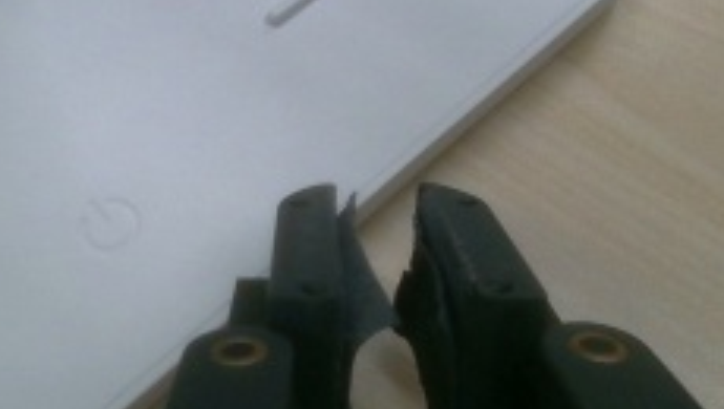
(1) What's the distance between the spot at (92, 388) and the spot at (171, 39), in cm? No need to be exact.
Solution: approximately 7 cm
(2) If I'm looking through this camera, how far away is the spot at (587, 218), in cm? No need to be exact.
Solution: approximately 14 cm
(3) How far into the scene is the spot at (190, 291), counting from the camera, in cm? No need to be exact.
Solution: approximately 11 cm
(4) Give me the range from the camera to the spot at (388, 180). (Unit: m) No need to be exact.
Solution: approximately 0.13 m
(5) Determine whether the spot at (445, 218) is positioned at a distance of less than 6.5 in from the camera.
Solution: yep
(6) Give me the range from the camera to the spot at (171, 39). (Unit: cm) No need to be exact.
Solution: approximately 14 cm
